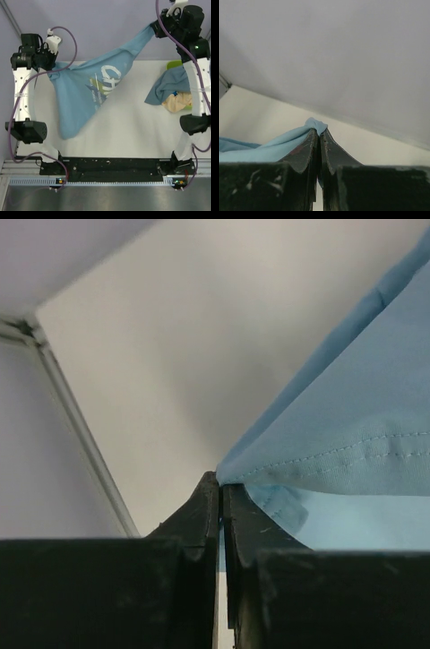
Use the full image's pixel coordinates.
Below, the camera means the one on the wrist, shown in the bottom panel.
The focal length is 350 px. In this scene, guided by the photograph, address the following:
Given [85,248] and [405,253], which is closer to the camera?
[405,253]

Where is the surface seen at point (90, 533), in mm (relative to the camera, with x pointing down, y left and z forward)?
(146, 181, 511)

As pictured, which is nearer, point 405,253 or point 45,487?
point 405,253

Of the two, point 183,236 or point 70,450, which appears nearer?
point 183,236

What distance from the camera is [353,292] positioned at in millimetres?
420

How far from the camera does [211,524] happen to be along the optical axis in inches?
3.47

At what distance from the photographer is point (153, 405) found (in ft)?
1.63

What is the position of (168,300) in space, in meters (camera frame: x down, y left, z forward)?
(-0.185, 0.065, 0.484)

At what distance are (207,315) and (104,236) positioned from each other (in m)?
0.18

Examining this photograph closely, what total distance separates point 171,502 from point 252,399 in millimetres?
184

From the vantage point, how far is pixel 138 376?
1.645 ft

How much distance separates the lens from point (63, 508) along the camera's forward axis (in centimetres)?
48.8

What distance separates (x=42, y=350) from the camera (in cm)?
56.4

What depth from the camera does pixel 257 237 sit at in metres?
0.45

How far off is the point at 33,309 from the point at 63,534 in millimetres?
348

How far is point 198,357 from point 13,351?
30.6 cm

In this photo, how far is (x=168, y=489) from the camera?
49.8 centimetres
